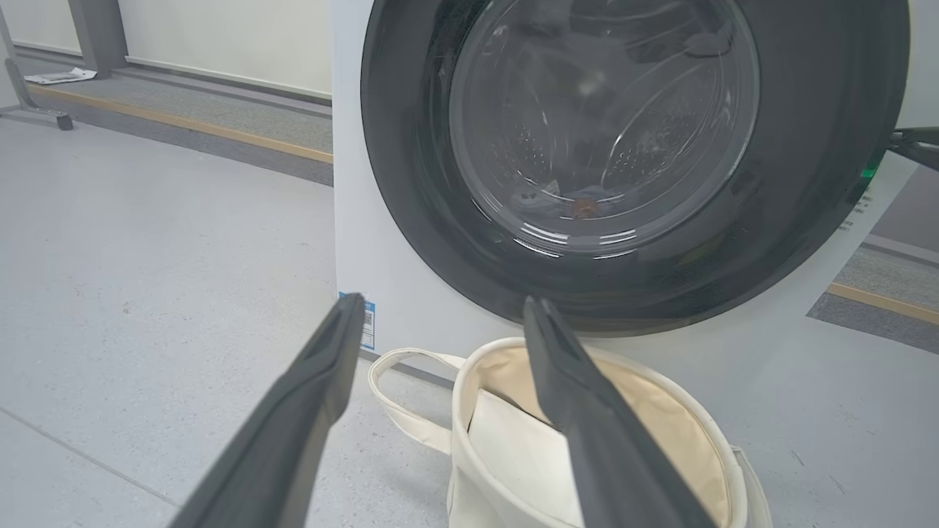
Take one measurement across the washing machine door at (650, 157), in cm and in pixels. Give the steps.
Physical size ~ 46.4 cm
Edge pixels: (369, 157), (870, 157)
Size in pixels = 870 - 369 = 501 px
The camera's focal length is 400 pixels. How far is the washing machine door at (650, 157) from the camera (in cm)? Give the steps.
Distance = focal length * physical size / size in pixels = 400 * 46.4 / 501 = 37.0 cm
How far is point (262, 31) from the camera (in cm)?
164.1
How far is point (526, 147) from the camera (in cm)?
47.4
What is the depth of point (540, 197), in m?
0.505
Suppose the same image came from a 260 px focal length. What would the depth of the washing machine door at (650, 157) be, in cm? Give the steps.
Distance = focal length * physical size / size in pixels = 260 * 46.4 / 501 = 24.1 cm
